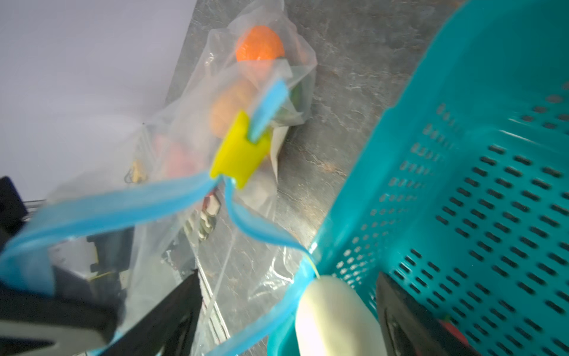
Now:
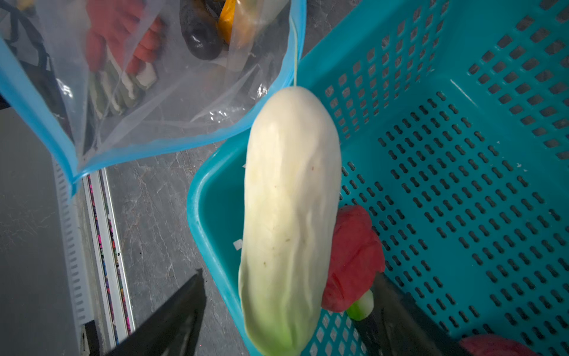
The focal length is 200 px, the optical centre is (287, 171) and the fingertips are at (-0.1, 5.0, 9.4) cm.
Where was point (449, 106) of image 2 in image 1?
[514, 158]
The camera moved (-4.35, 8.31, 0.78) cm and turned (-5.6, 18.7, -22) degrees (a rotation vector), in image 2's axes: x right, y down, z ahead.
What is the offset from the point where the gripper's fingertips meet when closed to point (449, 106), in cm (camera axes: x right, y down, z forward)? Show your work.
In image 1: (514, 158)
Lens distortion: small
Corrected for the turn = (514, 158) rotated by (5.6, -18.7, 22) degrees = (397, 199)
Disparity in y = 199 − 106 = 93 px
Pixels from centre = 199 − 171 = 28 px
Depth = (focal length × move down − pixels from centre × move ahead) / disparity = (200 × 8.31 − 28 × 0.78) / 93 = (1662 − 21.84) / 93 = 1640.16 / 93 = 17.6 cm
Right of the camera ≈ 14.2 cm
Down from the camera ≈ -5.3 cm
Offset = (right, down, depth) − fingertips = (14.2, -5.3, 17.6) − (-0.1, 5.0, 9.4) = (14.3, -10.3, 8.2) cm
Between the fingers? no
